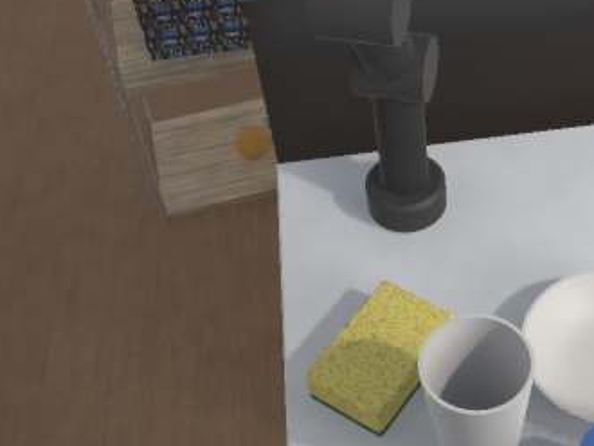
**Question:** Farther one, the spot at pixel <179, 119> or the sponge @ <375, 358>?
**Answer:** spot at pixel <179, 119>

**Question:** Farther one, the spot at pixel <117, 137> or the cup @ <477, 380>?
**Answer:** spot at pixel <117, 137>

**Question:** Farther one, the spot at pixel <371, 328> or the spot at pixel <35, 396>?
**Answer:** spot at pixel <35, 396>

